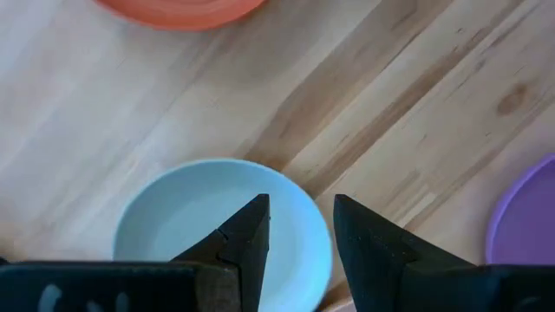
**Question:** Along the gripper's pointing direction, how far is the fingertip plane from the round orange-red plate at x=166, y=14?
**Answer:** 136 mm

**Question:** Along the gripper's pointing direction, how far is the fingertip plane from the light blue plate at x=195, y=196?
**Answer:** 135 mm

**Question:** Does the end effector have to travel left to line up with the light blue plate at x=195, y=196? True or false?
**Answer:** true

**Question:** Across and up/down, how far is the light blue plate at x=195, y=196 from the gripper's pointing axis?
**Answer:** left 88 mm and down 66 mm

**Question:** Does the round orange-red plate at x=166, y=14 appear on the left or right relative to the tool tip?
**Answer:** left

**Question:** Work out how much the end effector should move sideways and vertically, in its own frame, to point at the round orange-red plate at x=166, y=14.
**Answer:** left 95 mm and up 86 mm

